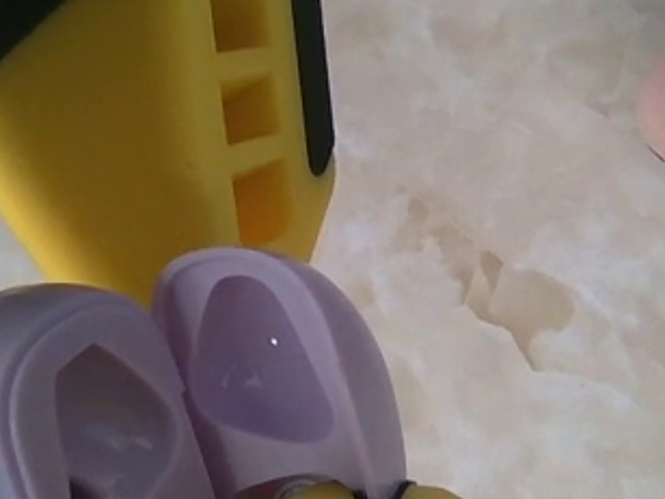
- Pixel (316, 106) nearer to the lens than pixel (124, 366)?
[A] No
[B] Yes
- A
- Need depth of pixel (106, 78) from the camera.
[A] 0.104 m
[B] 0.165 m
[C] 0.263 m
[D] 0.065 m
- A
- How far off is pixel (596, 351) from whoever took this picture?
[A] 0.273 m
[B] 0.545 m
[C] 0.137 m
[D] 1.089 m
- A
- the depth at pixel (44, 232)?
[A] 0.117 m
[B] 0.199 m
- A
